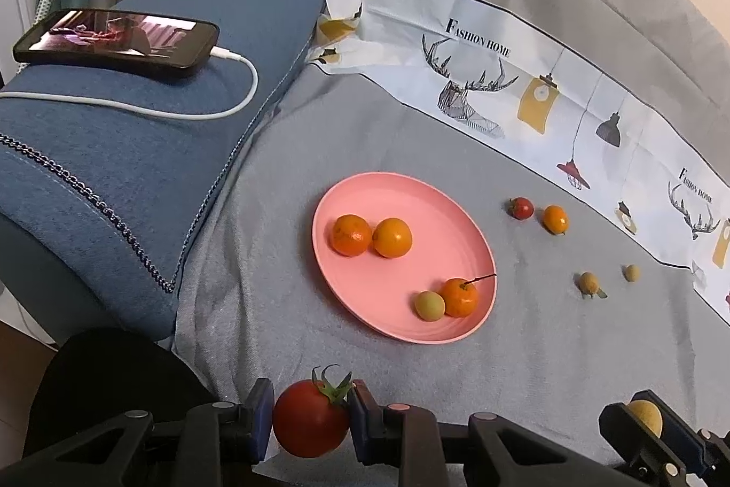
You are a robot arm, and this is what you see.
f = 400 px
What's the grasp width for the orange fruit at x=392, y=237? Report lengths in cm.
Approximately 3.8 cm
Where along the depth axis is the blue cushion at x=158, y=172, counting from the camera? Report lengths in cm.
Approximately 23.9 cm
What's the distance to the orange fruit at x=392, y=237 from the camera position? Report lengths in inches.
Approximately 14.5 in
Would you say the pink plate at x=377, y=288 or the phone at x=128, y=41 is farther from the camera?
The pink plate
